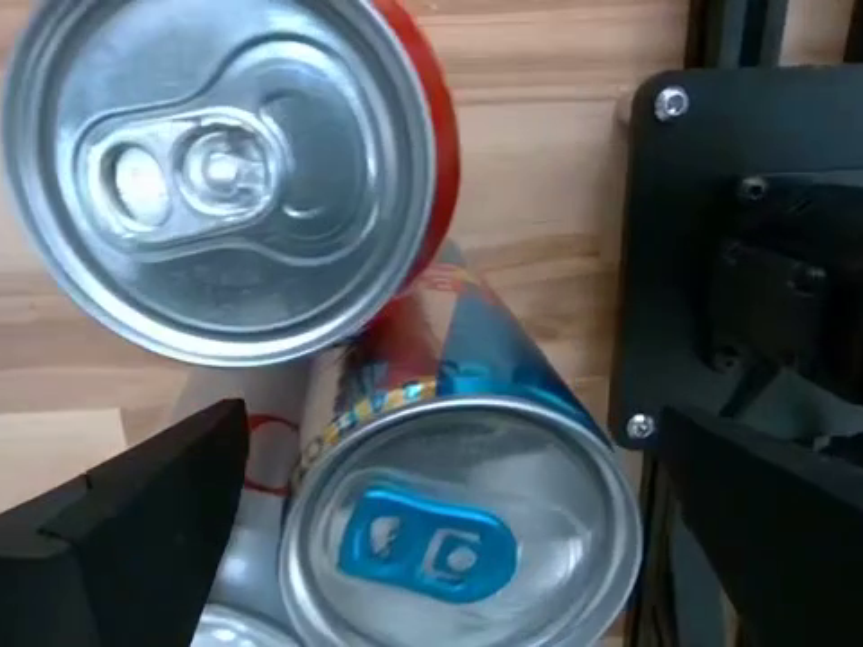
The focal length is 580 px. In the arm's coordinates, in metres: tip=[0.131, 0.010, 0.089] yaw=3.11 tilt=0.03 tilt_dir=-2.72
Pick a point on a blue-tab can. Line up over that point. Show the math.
Blue-tab can: at (448, 523)
Spot straight below the gripper: (470, 423)
Error right in the picture ≈ -0.007 m
Error up in the picture ≈ 0.000 m
Picture right, in the arm's axes = (cos(yaw), sin(yaw)) = (cos(3.11), sin(3.11)) = (-1.000, 0.032)
Picture up, in the arm's axes = (-sin(yaw), cos(yaw)) = (-0.032, -1.000)
Move = error right · picture right + error up · picture up = -0.007 · (-1.000, 0.032) + 0.000 · (-0.032, -1.000) = (0.007, 0.000) m
New position = tip + move = (0.131, 0.010) + (0.007, 0.000) = (0.138, 0.010) m
Distance to move = √(0.007² + 0.000²) = 0.007 m
Lined up to begin with (within 0.02 m)? 0.007 < 0.02, so yes
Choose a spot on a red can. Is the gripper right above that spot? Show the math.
Red can: at (232, 171)
Spot straight below the gripper: (470, 423)
Error right in the picture ≈ -0.035 m
Error up in the picture ≈ 0.047 m
Picture right, in the arm's axes = (cos(yaw), sin(yaw)) = (cos(3.11), sin(3.11)) = (-1.000, 0.032)
Picture up, in the arm's axes = (-sin(yaw), cos(yaw)) = (-0.032, -1.000)
Move = error right · picture right + error up · picture up = -0.035 · (-1.000, 0.032) + 0.047 · (-0.032, -1.000) = (0.033, -0.048) m
New position = tip + move = (0.131, 0.010) + (0.033, -0.048) = (0.164, -0.038) m
Distance to move = √(0.033² + (-0.048)²) = 0.058 m
Lined up (within 0.02 m)? 0.058 ≥ 0.02, so no
